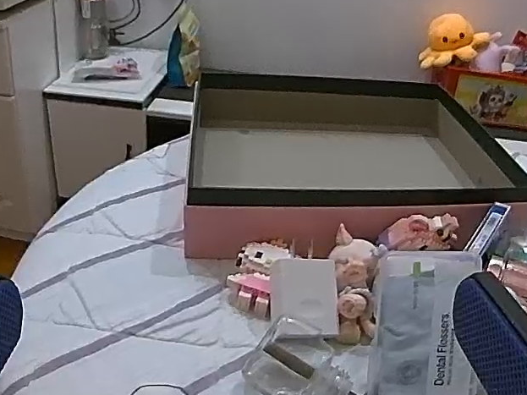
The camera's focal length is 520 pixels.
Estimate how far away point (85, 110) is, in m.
1.369
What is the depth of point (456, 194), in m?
0.361
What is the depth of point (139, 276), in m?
0.346
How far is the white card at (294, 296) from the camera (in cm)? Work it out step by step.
Real size ≈ 4.1 cm
Edge pixels: (270, 297), (337, 296)
Apparent size = √((337 - 270)² + (297 - 296)²) = 67 px
Depth = focal length × real size / apparent size = 520 × 4.1 / 67 = 31.8 cm
